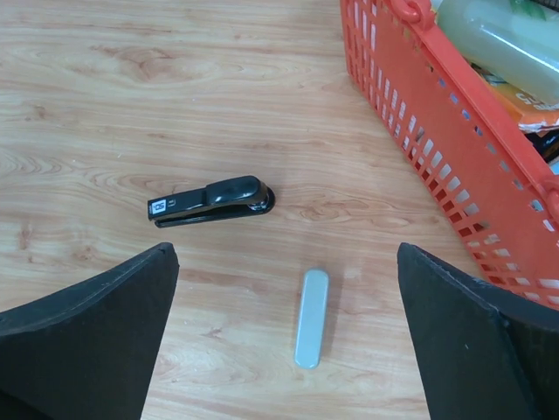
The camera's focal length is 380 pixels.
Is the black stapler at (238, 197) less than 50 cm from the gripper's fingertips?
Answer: Yes.
